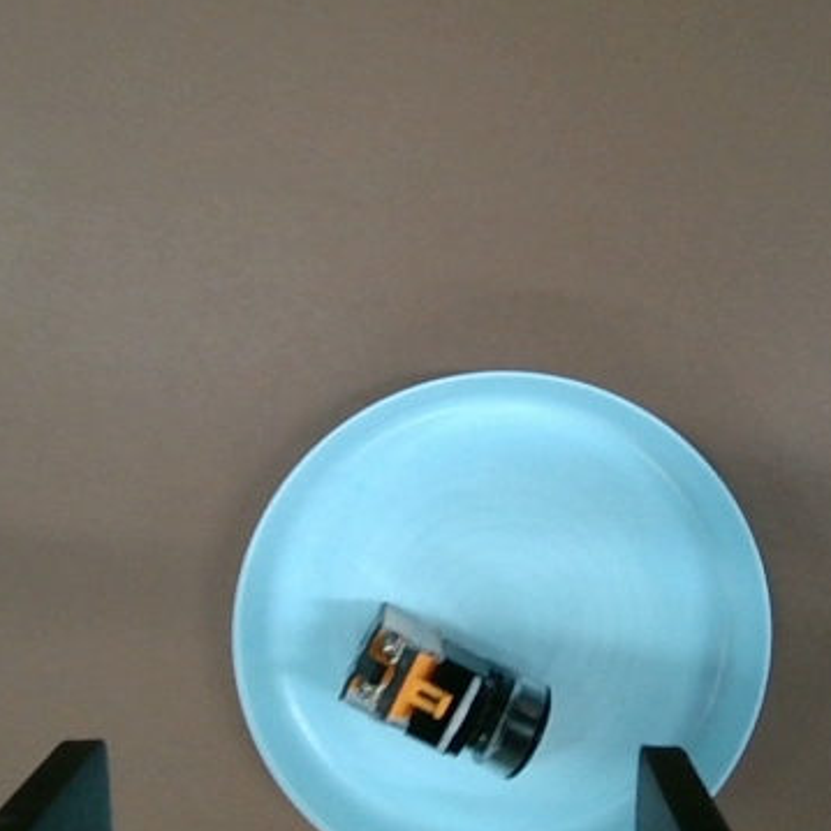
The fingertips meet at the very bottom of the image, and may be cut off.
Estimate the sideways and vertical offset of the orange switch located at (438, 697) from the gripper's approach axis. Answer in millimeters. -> 13 mm right / 29 mm down
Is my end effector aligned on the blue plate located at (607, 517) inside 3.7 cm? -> no
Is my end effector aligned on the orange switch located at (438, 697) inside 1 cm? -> no
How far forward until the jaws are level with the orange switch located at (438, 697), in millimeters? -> 128 mm
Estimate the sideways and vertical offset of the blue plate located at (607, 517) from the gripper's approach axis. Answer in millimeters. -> 74 mm right / 26 mm up
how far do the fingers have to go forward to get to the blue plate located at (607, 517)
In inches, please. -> 6.3 in
